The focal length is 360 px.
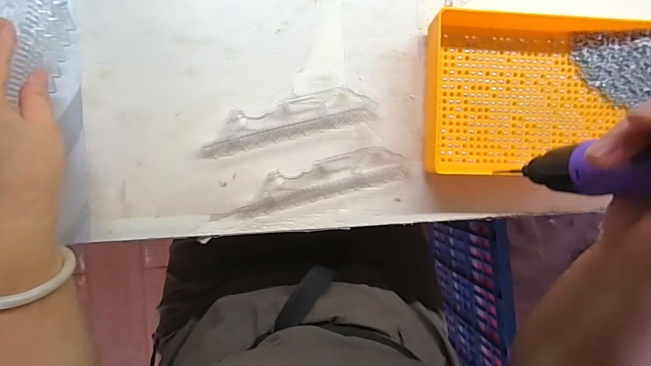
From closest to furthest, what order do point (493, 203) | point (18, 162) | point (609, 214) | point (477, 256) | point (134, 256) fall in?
point (609, 214) → point (18, 162) → point (493, 203) → point (477, 256) → point (134, 256)

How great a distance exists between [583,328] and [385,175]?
193 mm

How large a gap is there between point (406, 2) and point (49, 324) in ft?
1.35

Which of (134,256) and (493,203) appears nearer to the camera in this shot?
(493,203)

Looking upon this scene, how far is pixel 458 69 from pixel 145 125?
30.3 centimetres

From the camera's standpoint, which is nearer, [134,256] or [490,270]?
[490,270]

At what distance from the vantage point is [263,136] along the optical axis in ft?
1.14

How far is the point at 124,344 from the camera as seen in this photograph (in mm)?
1003

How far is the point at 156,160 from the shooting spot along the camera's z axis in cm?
34.1

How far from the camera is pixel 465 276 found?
0.89m

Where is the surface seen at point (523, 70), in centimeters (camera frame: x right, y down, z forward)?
(19.4, -11.0, 35.8)

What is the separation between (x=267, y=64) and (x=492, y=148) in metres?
0.23

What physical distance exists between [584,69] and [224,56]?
35.1 cm

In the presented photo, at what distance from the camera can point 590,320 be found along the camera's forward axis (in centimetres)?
25.5

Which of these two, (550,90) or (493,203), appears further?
(493,203)

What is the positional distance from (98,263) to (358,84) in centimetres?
102.0

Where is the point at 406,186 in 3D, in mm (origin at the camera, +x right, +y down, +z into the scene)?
(80, 4, 361)

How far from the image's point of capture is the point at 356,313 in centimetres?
39.8

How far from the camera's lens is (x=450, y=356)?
0.51 m

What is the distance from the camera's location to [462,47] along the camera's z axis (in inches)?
13.89

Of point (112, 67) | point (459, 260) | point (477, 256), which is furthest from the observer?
point (459, 260)

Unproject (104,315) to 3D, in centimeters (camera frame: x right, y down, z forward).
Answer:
(-62.6, 37.4, 102.0)

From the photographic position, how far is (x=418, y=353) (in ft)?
1.40
